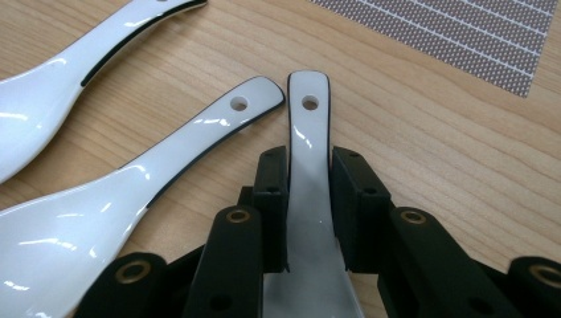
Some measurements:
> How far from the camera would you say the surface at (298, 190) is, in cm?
9.2 centimetres.
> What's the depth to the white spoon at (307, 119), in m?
0.096 metres.
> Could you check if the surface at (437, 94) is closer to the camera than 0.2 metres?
Yes.
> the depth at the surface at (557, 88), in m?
0.129 metres.
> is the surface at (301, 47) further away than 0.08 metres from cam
Yes.
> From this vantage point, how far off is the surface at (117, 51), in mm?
117 millimetres.
